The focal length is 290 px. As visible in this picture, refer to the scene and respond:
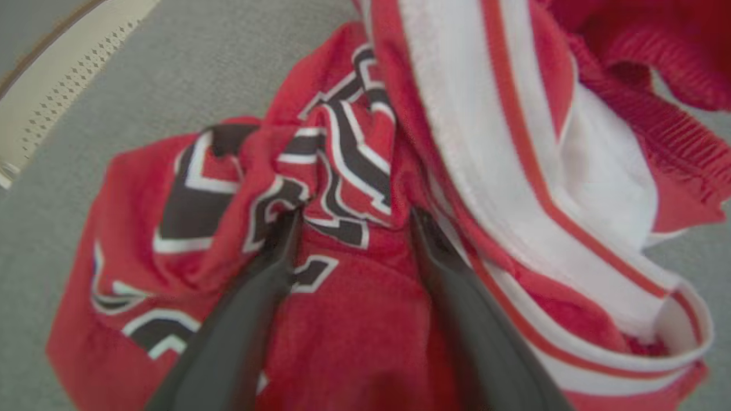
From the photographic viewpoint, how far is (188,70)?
13.0cm

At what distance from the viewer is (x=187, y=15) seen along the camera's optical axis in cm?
13.7

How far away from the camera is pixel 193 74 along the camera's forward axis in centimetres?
13.0

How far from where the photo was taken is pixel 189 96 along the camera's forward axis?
0.417 feet

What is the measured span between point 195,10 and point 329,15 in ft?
0.23

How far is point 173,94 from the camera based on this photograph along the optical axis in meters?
0.13

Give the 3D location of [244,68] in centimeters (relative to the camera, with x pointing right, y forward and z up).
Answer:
(-5.7, 13.0, 6.4)

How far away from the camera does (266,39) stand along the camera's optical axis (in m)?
0.13

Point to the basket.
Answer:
(47,83)

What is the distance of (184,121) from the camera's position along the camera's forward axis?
124mm

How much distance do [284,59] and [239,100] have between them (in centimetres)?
2.9

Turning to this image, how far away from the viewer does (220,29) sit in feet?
0.44

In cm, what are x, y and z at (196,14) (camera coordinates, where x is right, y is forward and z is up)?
(-8.5, 13.7, 9.6)
